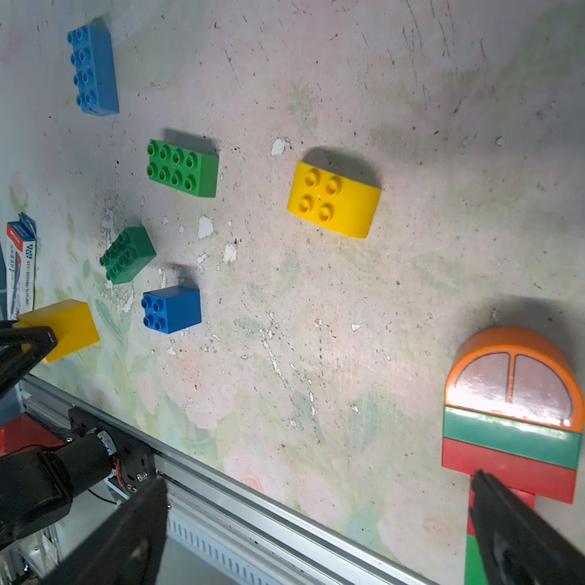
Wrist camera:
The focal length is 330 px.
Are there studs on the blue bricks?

Yes, they have round studs.

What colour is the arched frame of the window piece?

The arched frame is orange.

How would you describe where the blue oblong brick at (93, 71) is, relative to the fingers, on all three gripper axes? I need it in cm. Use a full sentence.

The end effector reaches the blue oblong brick at (93, 71) with its fingertips after moving 20.7 cm to the left, 13.1 cm up and 30.2 cm forward.

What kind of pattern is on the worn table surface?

Floral

